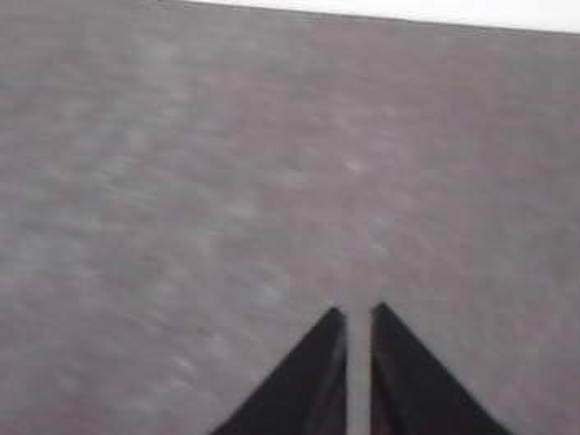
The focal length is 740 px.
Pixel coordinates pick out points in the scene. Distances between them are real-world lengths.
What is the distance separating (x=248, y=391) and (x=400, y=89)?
0.323 m

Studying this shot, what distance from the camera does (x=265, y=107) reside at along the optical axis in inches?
22.45

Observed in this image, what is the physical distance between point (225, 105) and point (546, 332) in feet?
0.990

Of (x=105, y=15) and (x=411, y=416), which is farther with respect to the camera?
(x=105, y=15)

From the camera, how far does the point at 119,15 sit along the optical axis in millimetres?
712

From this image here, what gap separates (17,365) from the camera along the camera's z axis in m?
0.367

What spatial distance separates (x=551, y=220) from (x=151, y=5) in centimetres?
46.0

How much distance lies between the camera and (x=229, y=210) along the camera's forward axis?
0.465 m

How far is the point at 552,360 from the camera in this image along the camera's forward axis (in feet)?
1.202

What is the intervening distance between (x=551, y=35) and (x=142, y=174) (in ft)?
1.396

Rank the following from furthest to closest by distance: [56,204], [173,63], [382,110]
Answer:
[173,63] > [382,110] > [56,204]

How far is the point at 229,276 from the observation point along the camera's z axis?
416 mm

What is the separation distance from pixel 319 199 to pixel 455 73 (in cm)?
22.4

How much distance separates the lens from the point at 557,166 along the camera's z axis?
1.660 ft

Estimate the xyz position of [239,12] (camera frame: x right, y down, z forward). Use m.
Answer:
(-0.051, -0.203, 0.726)

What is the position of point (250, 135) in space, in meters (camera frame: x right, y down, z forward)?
(-0.029, -0.059, 0.536)

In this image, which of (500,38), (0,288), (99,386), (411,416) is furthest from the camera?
(500,38)

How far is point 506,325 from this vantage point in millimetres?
385

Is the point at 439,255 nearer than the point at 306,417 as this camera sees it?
No

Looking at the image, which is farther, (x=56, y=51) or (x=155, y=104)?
(x=56, y=51)

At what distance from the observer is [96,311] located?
0.396 meters

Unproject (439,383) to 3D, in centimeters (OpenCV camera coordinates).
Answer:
(1.9, 2.1, 9.5)

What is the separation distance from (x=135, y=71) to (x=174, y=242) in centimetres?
23.1
